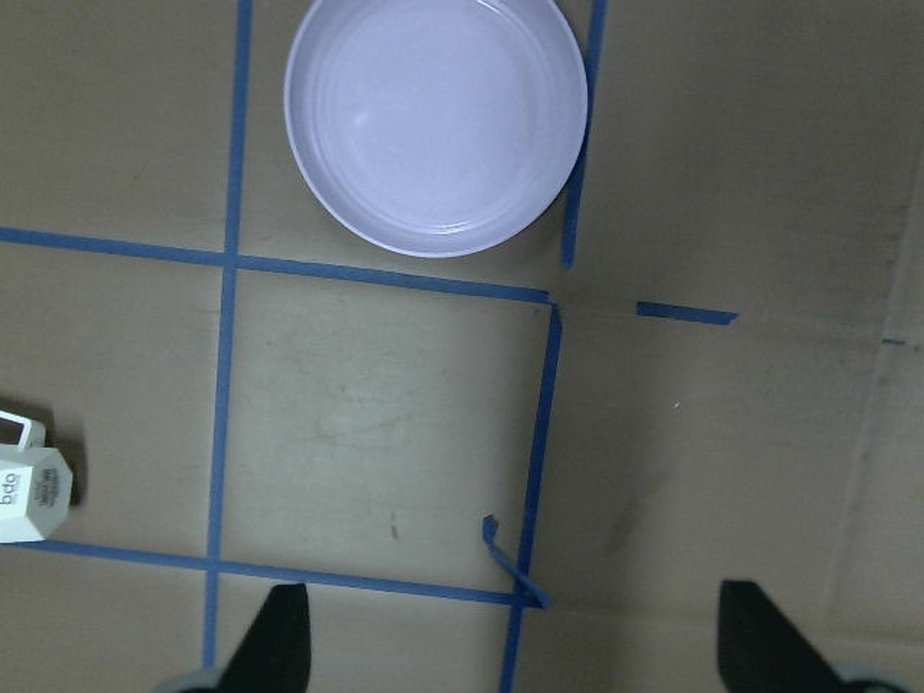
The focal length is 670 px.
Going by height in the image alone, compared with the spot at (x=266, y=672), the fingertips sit higher.
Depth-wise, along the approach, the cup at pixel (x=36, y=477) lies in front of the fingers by 29.6 centimeters.
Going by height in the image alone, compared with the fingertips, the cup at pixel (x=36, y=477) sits higher.
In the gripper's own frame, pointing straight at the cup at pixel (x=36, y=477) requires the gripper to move down.
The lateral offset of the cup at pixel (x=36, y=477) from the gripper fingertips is 31.0 centimeters left.
